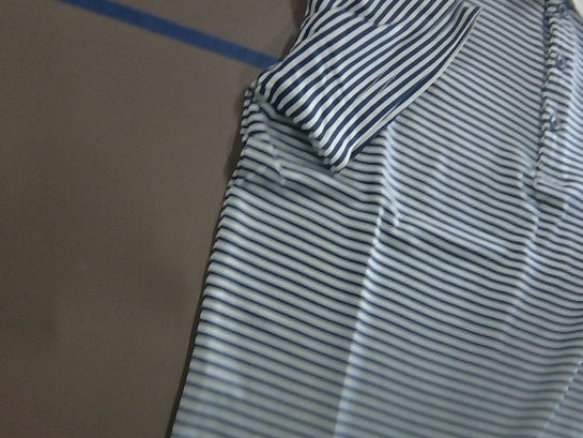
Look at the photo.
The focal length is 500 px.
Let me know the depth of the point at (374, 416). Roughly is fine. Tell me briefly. That's 28 centimetres.
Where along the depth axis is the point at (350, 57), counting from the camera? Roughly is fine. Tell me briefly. It's roughly 30 centimetres from the lens.
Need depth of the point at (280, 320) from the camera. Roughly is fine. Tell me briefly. It's 26 centimetres away.
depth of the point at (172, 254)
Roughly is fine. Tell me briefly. I'd estimate 25 centimetres.
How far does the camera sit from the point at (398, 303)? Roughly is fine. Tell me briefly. That's 29 centimetres.
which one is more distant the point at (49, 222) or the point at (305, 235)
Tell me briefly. The point at (305, 235) is further.
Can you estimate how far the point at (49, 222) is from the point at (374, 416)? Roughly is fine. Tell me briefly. About 20 centimetres apart.
